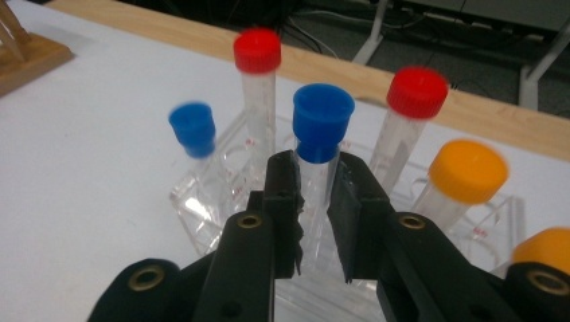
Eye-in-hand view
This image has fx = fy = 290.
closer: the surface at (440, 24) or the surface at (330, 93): the surface at (330, 93)
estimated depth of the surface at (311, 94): 2.6 inches
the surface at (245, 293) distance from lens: 2.0 inches
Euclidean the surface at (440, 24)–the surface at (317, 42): 29.6 inches
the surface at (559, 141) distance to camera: 11.6 inches
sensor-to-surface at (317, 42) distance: 62.5 inches
